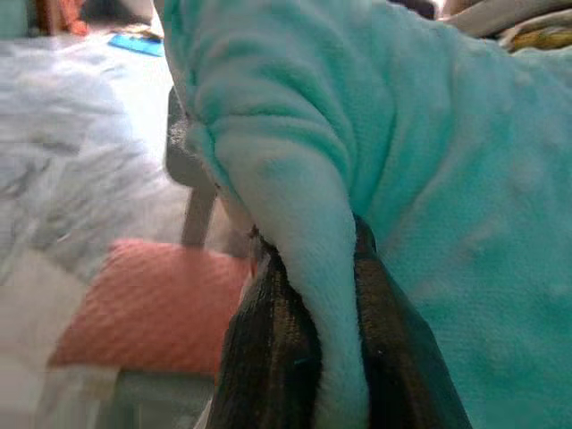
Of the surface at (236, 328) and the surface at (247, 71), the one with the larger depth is the surface at (247, 71).
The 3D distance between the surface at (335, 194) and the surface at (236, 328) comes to 3.2 cm.
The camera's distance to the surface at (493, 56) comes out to 13.9 cm.
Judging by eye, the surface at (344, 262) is 6.4 cm from the camera.
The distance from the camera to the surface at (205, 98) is 10.6 cm.
